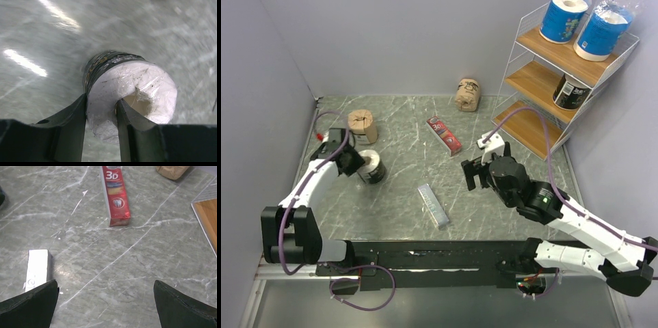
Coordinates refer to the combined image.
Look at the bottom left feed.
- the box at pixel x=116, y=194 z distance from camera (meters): 0.45
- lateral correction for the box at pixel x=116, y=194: right
